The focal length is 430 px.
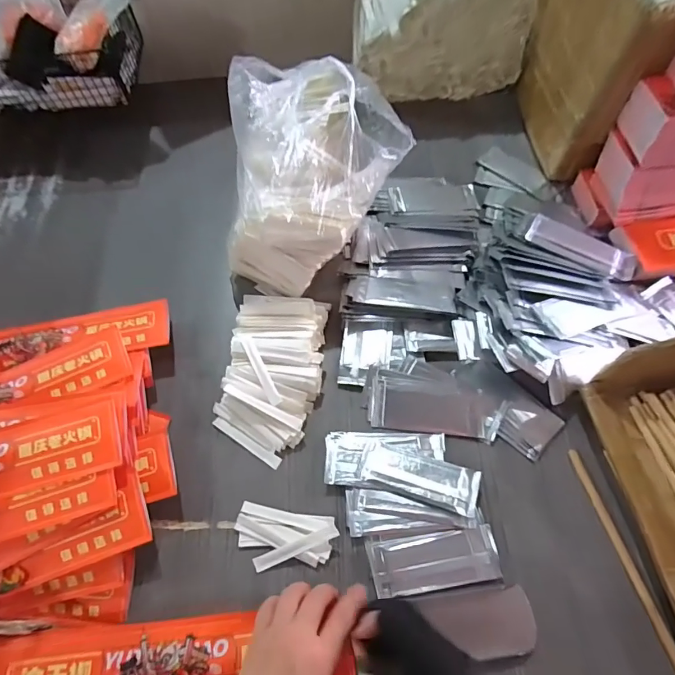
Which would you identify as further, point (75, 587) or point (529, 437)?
point (529, 437)

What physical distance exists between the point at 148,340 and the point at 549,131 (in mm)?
614

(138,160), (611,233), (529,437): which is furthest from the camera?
(138,160)

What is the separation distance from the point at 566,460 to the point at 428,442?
0.144m

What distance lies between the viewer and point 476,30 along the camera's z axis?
0.688m

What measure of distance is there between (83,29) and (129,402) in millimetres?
531

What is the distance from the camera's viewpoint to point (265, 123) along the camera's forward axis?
17.52 inches

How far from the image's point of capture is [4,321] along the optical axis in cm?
52.1

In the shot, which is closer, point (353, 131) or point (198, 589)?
point (198, 589)

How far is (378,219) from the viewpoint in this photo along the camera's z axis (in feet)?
2.028

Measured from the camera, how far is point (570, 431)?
489mm

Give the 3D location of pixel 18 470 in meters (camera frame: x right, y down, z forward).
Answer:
(-0.314, 0.131, 0.387)

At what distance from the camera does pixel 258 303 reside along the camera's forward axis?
0.543 meters

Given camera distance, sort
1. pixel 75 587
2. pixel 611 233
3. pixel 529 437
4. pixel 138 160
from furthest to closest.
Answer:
pixel 138 160 → pixel 611 233 → pixel 529 437 → pixel 75 587

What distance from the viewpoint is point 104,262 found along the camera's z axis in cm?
58.5

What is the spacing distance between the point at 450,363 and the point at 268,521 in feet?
0.907

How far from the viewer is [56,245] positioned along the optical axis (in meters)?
0.580

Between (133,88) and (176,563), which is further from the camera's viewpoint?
(133,88)

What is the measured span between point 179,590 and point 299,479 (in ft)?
0.533

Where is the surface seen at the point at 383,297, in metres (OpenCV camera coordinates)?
(0.053, -0.044, 0.533)

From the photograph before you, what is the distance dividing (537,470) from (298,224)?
365 millimetres

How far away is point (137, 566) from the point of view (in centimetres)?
40.4

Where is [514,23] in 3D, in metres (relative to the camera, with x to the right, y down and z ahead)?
(0.246, -0.439, 0.684)
